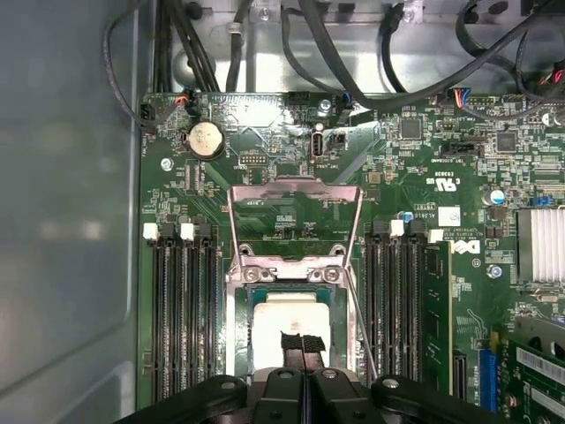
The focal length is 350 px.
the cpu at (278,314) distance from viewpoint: 19.7 centimeters.
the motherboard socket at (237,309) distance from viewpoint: 20.4 centimeters.
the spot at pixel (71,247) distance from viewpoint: 14.5 centimeters.
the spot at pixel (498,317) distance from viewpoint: 20.6 centimeters.
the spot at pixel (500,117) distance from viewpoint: 20.5 centimeters.
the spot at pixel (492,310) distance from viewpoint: 20.6 centimeters.
